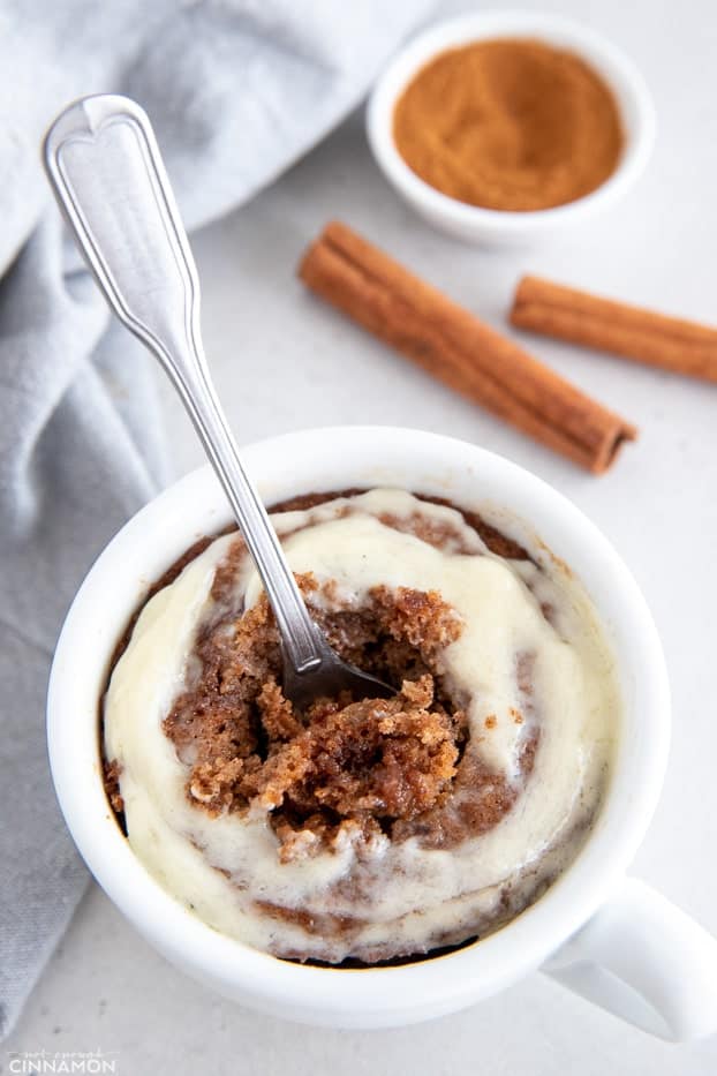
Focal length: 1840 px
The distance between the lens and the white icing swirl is 28.7 centimetres.
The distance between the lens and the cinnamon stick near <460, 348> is 38.8 centimetres.
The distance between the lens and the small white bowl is 39.2 centimetres.
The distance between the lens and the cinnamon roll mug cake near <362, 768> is 28.4 centimetres.
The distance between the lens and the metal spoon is 28.9 centimetres.
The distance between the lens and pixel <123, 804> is 28.4 centimetres.
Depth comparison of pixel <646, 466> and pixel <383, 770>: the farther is pixel <646, 466>.
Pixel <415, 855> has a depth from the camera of 27.5 centimetres.
